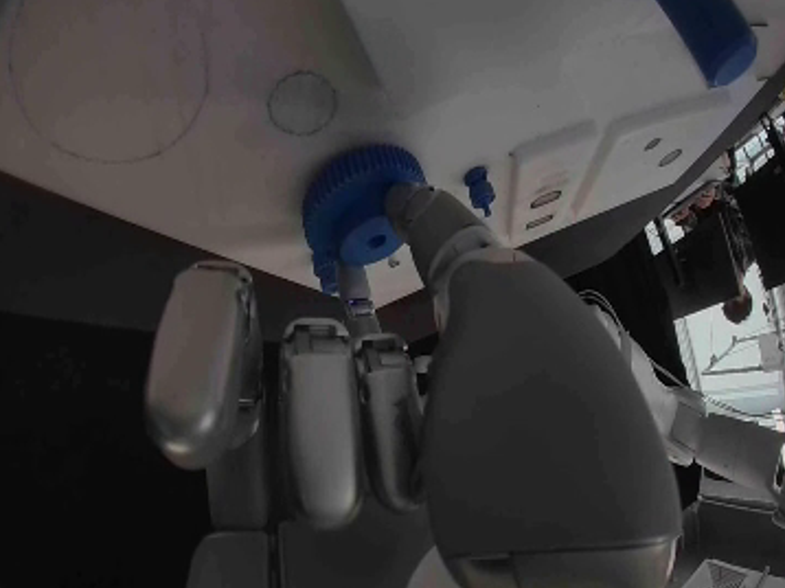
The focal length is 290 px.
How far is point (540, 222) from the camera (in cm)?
24.0
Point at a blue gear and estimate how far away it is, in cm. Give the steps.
Position in the image: (343, 209)
Edges: (310, 242), (420, 166)
Apparent size = √((420 - 310)² + (242 - 166)²) = 134 px
Actual size ≈ 6.1 cm
Depth = focal length × actual size / apparent size = 290 × 6.1 / 134 = 13.2 cm
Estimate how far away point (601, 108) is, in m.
0.129
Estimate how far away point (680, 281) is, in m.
1.213
